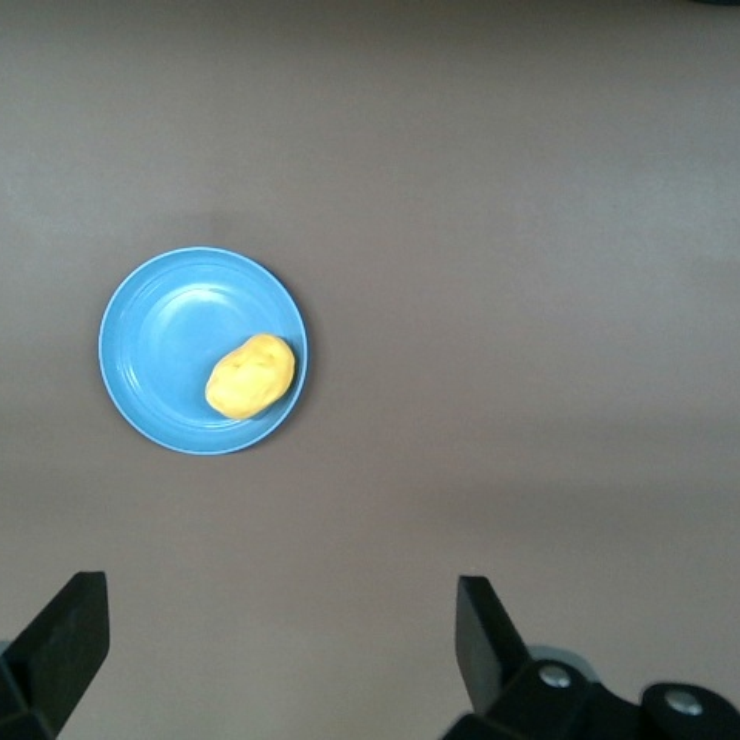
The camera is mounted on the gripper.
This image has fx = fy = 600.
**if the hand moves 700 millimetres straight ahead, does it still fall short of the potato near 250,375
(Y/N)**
N

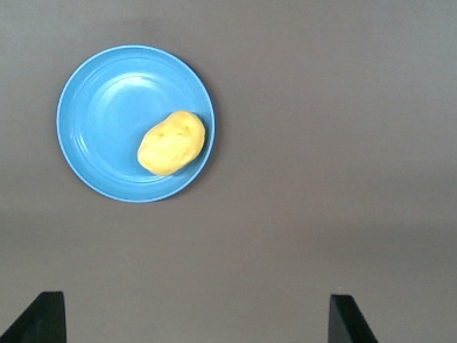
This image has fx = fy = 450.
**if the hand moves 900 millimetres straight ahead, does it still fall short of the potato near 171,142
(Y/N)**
N

